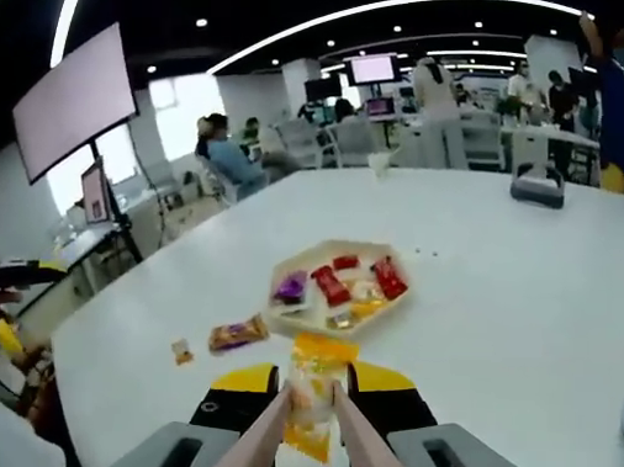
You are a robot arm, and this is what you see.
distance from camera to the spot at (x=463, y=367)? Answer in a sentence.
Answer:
That's 0.196 m.
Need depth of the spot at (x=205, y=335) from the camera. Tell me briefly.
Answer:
Maybe 0.325 m.
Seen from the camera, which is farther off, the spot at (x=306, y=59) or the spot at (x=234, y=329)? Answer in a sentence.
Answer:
The spot at (x=306, y=59) lies farther out.
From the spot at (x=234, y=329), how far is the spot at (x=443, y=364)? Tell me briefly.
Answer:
Close to 0.254 m.
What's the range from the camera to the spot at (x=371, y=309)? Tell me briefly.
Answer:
About 0.293 m.
